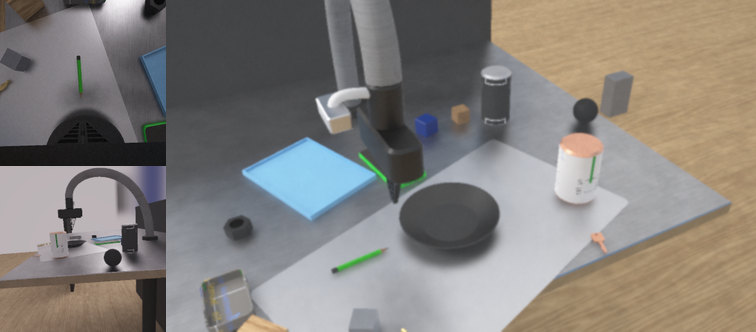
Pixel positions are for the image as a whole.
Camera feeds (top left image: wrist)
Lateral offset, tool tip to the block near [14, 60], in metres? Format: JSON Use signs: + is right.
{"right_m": -0.133}

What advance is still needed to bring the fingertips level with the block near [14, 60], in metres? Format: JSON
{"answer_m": 0.066}

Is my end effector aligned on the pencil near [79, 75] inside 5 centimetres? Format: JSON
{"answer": false}

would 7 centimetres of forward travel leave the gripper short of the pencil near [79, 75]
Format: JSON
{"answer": true}

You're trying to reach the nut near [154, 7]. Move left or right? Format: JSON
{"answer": "right"}

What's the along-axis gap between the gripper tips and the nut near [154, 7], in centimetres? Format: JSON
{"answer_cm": 8.1}

